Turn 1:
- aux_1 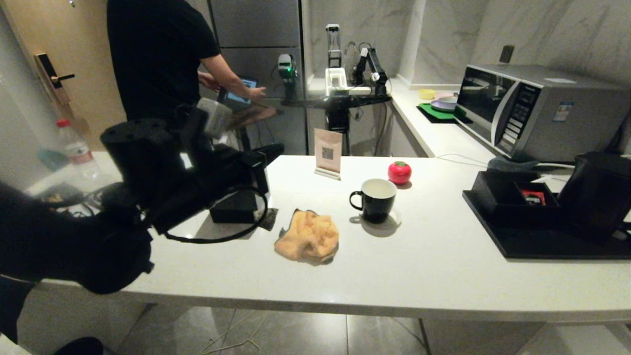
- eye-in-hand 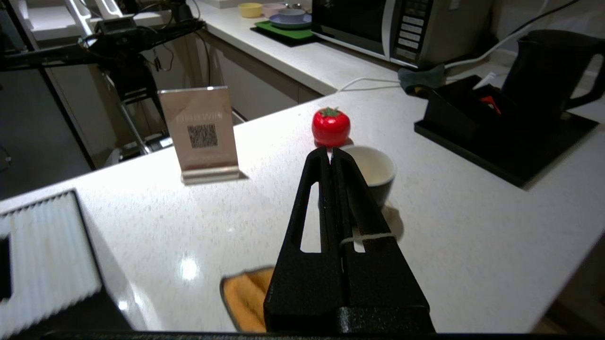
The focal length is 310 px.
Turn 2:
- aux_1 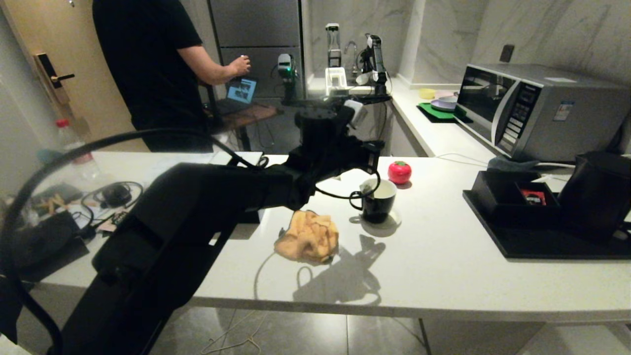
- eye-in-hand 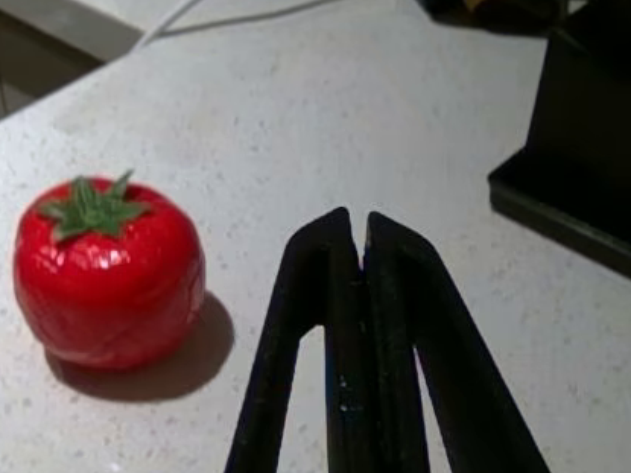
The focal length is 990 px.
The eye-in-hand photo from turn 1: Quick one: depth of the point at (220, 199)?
Roughly 48.9 cm.
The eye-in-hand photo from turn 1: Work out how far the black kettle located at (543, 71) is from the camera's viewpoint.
The camera is 60.9 cm from the black kettle located at (543, 71).
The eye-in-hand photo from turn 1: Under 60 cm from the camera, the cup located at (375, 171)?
yes
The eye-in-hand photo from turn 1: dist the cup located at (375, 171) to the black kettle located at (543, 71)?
My estimate is 46.2 cm.
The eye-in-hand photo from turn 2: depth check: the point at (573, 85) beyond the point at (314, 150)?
no
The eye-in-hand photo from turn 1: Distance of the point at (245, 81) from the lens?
The point at (245, 81) sits about 132.3 cm away.
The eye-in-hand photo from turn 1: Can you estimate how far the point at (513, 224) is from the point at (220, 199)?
Just about 45.9 cm.
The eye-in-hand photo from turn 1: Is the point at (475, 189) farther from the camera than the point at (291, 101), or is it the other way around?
The point at (291, 101) is farther.
